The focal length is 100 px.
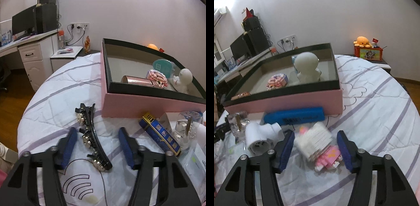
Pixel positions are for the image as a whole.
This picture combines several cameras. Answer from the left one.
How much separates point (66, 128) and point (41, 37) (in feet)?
3.207

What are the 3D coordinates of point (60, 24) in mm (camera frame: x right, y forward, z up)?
(-533, 876, 1047)

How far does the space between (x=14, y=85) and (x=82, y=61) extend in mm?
1718

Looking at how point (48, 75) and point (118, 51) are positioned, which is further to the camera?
point (48, 75)

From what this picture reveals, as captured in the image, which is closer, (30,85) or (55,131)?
(55,131)

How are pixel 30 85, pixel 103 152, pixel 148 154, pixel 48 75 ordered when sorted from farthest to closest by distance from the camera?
pixel 30 85 > pixel 48 75 > pixel 103 152 > pixel 148 154

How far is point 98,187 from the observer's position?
2.87 inches

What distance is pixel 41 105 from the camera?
132 mm

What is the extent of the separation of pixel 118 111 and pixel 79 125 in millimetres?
54

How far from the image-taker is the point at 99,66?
235 mm

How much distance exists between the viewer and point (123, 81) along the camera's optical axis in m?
0.135

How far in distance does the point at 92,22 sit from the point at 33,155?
1341 millimetres

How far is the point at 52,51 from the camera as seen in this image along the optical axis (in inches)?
35.81

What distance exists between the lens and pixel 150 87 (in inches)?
4.13

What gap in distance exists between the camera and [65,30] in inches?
37.63

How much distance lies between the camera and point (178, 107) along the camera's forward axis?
0.130 meters

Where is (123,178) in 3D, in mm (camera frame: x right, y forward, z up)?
(24, 83, -83)
